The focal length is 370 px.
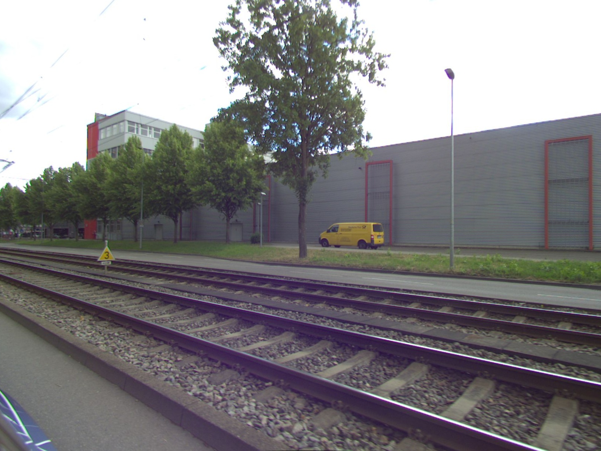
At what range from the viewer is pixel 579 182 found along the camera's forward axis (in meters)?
25.1

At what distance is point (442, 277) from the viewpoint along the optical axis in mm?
15008

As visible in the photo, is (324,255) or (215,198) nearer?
(324,255)

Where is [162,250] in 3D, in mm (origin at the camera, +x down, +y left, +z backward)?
(2624, 14792, -40768)

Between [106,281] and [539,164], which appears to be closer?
[106,281]

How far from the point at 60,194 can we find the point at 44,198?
267 cm

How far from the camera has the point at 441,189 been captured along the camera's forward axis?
31067 millimetres

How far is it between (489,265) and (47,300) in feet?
50.1

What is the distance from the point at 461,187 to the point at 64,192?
57.8 m

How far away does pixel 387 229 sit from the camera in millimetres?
33687

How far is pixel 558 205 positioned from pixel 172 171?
35.7 meters

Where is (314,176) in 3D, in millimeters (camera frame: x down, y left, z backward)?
(-2924, -908, -22880)

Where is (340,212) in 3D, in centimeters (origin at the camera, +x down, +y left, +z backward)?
(-126, -404, -3734)

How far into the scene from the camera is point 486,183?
28870 mm

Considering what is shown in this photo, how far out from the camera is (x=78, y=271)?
589 inches

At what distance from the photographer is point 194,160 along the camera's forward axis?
3765 cm

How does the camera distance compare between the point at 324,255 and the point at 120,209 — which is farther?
the point at 120,209

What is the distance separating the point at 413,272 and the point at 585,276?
19.6 ft

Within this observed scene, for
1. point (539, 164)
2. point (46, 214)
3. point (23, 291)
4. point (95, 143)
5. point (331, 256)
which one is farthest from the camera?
point (95, 143)

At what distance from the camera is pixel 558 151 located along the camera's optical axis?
2594 cm

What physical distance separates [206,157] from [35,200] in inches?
1796

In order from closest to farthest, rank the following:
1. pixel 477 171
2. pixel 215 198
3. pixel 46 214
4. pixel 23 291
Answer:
pixel 23 291
pixel 477 171
pixel 215 198
pixel 46 214

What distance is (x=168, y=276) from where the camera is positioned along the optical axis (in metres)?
14.6
